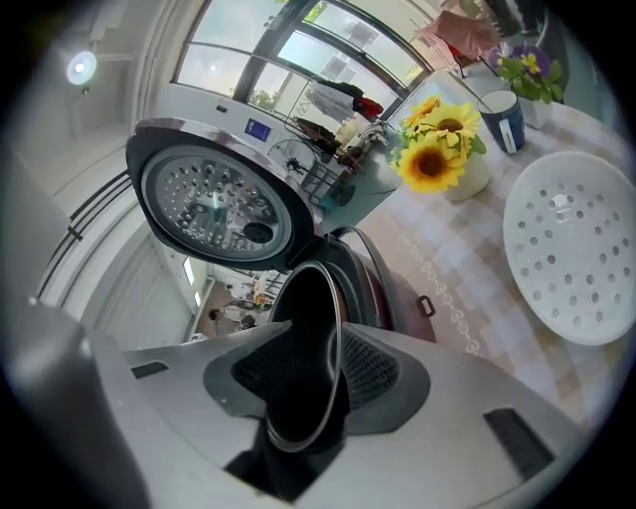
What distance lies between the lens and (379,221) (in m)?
0.400

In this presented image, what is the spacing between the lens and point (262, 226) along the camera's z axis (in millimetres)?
210

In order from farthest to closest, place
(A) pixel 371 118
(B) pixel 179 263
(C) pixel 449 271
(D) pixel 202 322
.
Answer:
(D) pixel 202 322
(B) pixel 179 263
(A) pixel 371 118
(C) pixel 449 271

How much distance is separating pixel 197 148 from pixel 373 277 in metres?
0.216

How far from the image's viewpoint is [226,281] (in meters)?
6.087

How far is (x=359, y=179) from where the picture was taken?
226.5 centimetres

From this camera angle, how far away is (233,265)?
11.43 inches

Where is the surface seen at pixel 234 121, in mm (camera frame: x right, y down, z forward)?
(-1522, -2367, 2002)

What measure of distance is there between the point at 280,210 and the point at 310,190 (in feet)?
10.053

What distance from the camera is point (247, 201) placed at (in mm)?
152

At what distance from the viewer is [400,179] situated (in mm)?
1425

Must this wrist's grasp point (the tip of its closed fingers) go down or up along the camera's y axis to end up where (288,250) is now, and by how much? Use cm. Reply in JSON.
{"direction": "up", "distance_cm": 5.6}

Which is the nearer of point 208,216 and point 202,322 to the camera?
point 208,216

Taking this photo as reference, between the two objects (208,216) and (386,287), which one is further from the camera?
(208,216)

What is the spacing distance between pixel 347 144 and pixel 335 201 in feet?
3.664

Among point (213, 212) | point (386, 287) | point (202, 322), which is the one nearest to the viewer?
point (386, 287)

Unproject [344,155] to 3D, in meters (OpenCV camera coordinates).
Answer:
(0.451, -1.645, 2.288)

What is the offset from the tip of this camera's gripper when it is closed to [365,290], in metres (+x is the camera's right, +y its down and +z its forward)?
(0.046, -0.021, 0.013)

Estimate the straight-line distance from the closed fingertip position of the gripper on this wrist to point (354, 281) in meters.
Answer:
0.054

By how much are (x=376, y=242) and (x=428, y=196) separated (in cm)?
16.9

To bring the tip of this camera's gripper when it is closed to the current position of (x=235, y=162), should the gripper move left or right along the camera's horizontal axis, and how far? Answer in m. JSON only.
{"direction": "left", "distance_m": 0.070}

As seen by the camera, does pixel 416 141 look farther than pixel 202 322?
No

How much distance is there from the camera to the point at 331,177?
280.2 cm

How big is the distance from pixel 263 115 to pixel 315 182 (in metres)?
1.565

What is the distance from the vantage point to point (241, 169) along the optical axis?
124mm

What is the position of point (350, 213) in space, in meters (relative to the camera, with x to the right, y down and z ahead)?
(0.479, -0.573, 2.156)

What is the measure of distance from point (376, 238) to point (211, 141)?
15.26 inches
